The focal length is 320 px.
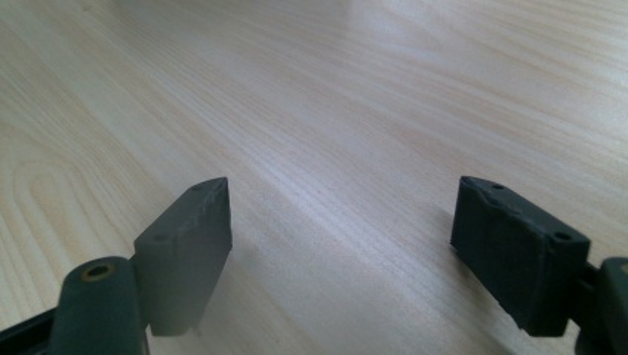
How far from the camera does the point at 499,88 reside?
0.450 feet

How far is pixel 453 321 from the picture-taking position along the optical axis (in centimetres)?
9.4

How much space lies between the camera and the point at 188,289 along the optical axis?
0.066 m

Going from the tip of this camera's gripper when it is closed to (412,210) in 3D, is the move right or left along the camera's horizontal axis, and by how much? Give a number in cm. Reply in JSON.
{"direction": "right", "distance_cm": 2.6}

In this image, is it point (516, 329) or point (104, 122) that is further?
point (104, 122)

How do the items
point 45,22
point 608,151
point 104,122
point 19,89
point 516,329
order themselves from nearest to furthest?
point 516,329
point 608,151
point 104,122
point 19,89
point 45,22

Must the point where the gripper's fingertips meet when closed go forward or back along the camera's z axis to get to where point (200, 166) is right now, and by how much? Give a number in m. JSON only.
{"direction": "forward", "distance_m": 0.021}

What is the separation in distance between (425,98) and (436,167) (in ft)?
0.117

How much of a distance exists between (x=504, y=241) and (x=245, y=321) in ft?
0.251

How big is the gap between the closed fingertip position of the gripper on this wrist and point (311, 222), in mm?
14

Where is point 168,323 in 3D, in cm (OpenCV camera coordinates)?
(-2.9, 3.0, 6.4)

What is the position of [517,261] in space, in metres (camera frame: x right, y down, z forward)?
(0.040, 0.017, 0.063)

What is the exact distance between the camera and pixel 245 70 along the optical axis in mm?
161

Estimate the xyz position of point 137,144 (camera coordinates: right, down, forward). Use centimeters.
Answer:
(-7.9, -1.5, 14.3)

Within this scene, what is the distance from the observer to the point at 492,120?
0.129m

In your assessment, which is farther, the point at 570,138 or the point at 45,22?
the point at 45,22

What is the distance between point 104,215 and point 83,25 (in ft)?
0.478

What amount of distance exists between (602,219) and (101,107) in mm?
212

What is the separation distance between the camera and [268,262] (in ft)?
0.359

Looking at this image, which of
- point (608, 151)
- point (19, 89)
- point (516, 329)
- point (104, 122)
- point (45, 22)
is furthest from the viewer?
point (45, 22)

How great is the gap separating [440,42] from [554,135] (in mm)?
67

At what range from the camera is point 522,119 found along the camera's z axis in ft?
0.419

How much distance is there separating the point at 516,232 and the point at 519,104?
92mm

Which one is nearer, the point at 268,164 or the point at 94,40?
the point at 268,164

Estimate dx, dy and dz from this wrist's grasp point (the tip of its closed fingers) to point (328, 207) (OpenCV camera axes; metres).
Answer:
(-0.004, 0.005, 0.005)

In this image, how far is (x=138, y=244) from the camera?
0.198 feet

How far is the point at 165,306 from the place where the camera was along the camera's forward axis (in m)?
0.063
